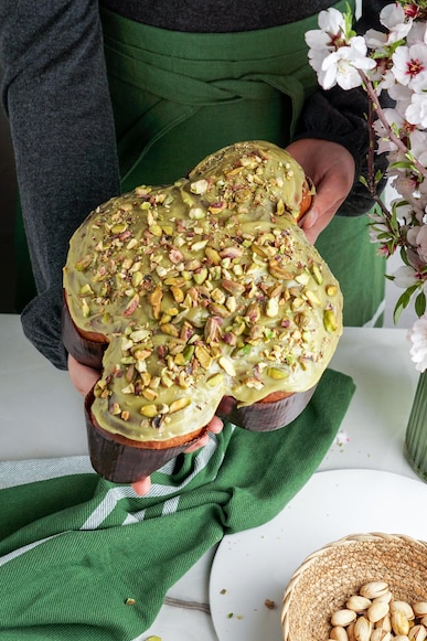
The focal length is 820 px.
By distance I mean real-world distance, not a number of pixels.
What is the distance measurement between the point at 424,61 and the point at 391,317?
4.16ft

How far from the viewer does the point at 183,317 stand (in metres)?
0.61

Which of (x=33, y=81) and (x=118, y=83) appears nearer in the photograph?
(x=33, y=81)

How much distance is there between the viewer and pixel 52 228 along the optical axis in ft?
2.78

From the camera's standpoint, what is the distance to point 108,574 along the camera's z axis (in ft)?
2.77

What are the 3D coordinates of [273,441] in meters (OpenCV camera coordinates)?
(0.07, 0.15, 0.99)

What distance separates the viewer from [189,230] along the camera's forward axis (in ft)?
2.13

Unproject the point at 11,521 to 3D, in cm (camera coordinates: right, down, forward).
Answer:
(-22, 22, 89)

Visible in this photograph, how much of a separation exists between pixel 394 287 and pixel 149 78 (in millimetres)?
1055

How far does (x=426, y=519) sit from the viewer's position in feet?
2.97

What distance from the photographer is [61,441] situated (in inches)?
39.3

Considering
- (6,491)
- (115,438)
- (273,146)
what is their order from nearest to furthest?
(115,438)
(273,146)
(6,491)

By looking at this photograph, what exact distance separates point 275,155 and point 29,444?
1.61 ft

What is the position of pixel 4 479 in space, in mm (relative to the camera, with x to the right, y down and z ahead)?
(-237, 180, 936)

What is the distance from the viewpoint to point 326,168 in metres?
0.87

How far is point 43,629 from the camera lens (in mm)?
794

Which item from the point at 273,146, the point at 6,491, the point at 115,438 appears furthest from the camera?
the point at 6,491

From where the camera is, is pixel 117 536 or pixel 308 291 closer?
pixel 308 291

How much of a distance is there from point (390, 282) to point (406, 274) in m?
1.19

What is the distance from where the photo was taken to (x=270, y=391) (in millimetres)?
613

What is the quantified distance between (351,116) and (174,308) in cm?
44

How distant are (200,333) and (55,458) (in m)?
0.42
